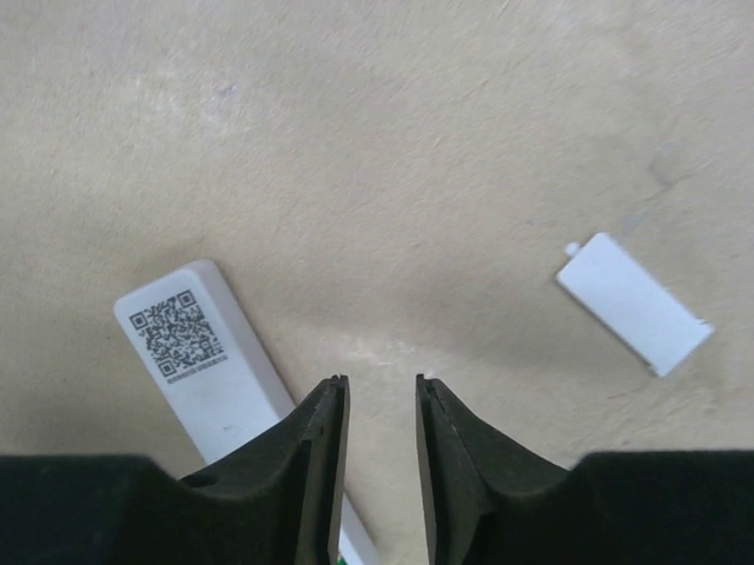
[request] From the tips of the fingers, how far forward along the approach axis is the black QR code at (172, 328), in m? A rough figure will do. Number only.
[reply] 0.03
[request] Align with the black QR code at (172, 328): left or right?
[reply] left
